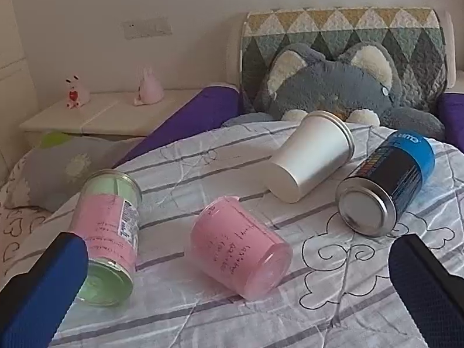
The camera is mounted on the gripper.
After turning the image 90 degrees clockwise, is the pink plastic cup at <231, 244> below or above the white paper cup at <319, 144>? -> above
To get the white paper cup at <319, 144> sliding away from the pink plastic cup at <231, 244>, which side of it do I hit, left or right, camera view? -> left
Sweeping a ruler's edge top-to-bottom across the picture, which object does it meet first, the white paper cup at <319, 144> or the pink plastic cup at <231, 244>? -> the white paper cup
